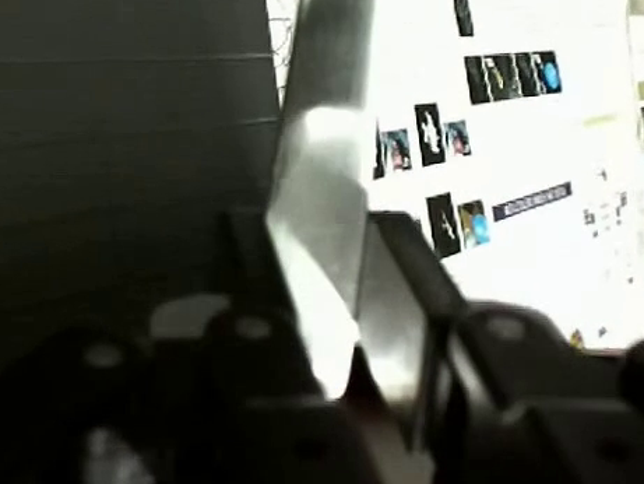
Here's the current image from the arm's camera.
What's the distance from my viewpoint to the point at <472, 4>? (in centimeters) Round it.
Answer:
147 centimeters
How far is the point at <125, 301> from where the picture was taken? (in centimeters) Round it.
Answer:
63 centimeters
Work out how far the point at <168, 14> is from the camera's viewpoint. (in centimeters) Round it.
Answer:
68 centimeters
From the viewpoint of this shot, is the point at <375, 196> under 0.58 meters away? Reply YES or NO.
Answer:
NO
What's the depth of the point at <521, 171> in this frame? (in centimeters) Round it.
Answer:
156 centimeters
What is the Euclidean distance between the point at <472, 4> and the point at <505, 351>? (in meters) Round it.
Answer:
1.40 meters
